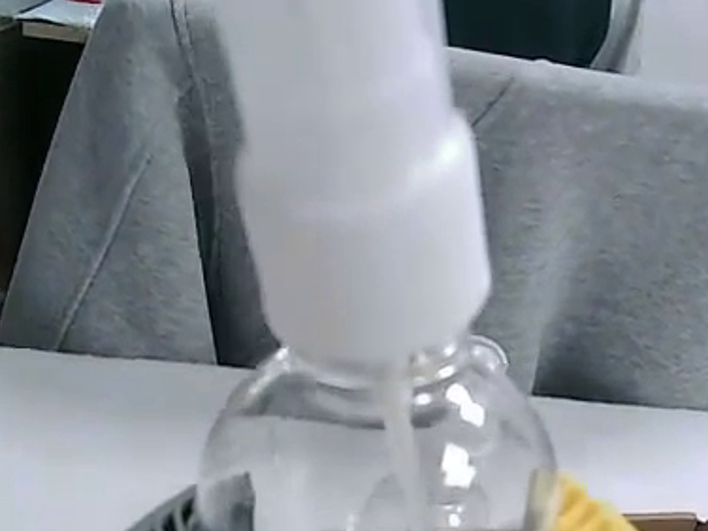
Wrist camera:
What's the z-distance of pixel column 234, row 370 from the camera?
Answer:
Somewhere near 19.7 in.
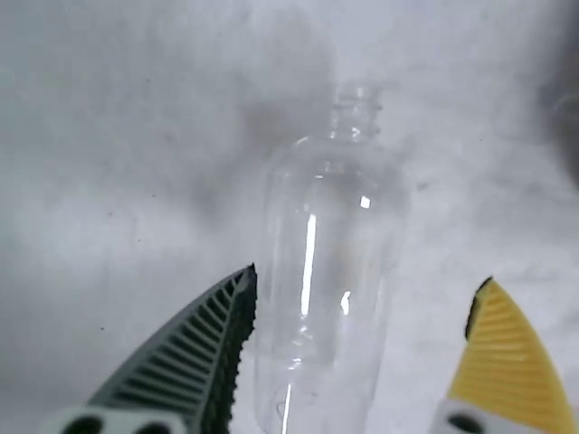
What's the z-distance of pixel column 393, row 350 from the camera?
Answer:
Somewhere near 6.4 in.
